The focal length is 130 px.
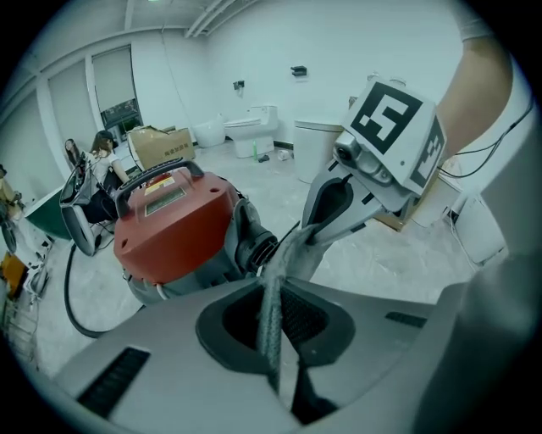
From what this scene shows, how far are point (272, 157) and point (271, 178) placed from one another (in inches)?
22.86

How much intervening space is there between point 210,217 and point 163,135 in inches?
75.86

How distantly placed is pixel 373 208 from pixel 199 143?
2.875m

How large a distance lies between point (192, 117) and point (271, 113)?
1.902m

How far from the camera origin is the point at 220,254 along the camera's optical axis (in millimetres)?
156

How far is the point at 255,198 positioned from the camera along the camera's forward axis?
2.864 feet

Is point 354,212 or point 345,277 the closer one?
point 354,212

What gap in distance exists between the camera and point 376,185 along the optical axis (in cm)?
10.2

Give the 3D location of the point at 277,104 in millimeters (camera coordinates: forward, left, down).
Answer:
(1473, -109, -1561)

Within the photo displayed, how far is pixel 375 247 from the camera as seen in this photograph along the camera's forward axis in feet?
1.804

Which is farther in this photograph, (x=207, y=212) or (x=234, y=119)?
(x=234, y=119)

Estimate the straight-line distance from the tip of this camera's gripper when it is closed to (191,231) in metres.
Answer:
0.097

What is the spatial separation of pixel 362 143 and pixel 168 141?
6.642 feet

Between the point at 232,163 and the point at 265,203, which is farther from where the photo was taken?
the point at 232,163

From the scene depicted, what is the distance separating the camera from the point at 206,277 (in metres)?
0.149

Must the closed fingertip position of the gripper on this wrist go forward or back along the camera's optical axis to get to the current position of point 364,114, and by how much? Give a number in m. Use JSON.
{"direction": "back", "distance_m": 0.027}

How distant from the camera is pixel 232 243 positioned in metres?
0.149

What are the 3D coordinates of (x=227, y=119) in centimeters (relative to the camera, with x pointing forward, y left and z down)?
(219.2, 86.6, -197.2)

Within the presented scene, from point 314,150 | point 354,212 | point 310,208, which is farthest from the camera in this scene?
point 314,150

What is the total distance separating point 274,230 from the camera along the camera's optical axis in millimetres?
663

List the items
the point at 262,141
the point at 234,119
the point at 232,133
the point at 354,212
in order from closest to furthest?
the point at 354,212 → the point at 232,133 → the point at 262,141 → the point at 234,119

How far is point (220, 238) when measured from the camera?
0.150 m

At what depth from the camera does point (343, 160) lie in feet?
0.415

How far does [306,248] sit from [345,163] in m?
0.116

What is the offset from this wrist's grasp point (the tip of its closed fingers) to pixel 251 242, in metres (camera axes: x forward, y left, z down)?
(0.038, 0.029, -0.020)

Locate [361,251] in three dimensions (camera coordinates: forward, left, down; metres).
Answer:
(0.543, -0.454, 0.181)

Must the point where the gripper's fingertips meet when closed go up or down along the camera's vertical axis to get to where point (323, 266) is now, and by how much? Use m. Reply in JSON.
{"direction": "down", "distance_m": 0.171}
